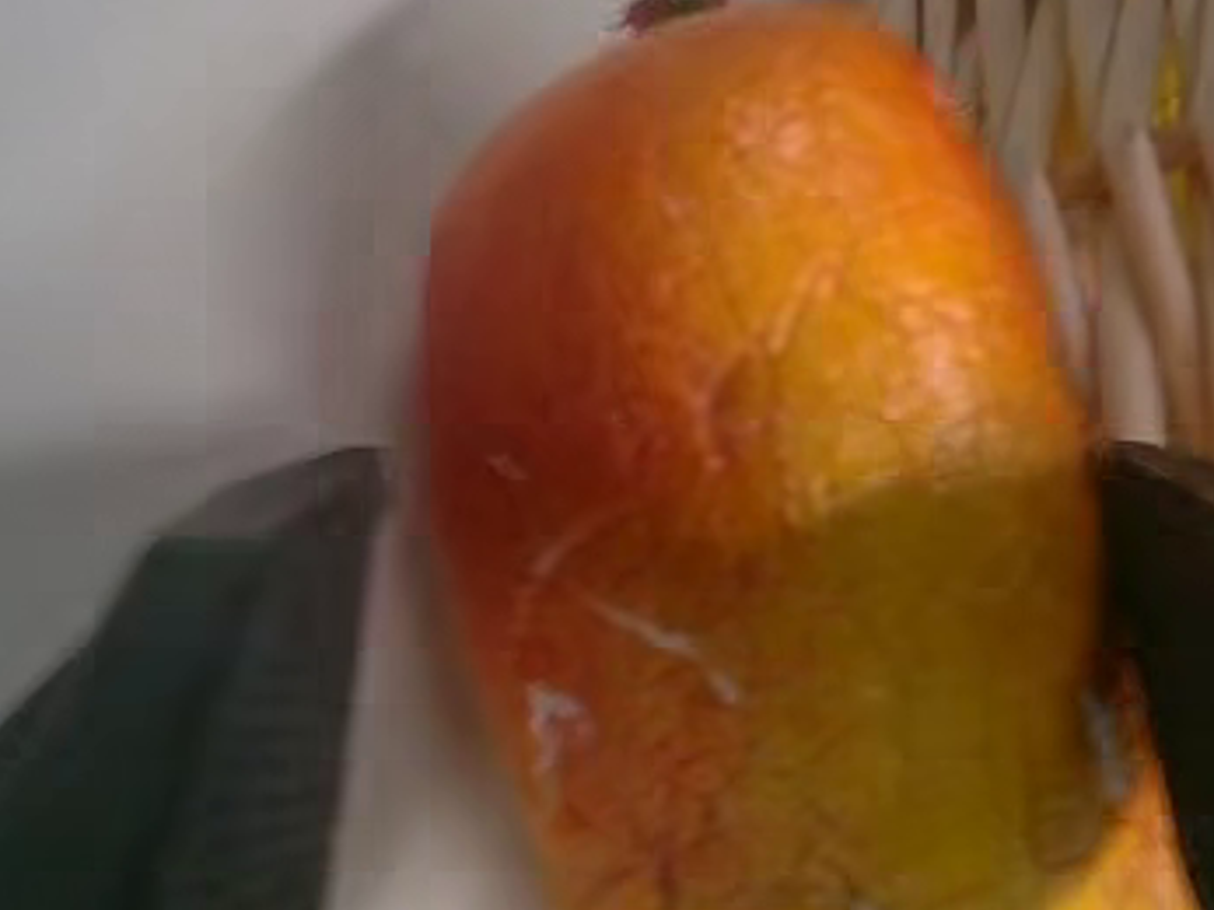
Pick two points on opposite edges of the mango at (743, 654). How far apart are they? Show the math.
True span ~ 4.2 cm
Endpoints: (480, 715), (1097, 573)
Apparent span = sqrt((1097 - 480)**2 + (715 - 573)**2) = 633 px
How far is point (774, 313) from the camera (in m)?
0.086
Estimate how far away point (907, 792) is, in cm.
8.4
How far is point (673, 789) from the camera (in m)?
0.086
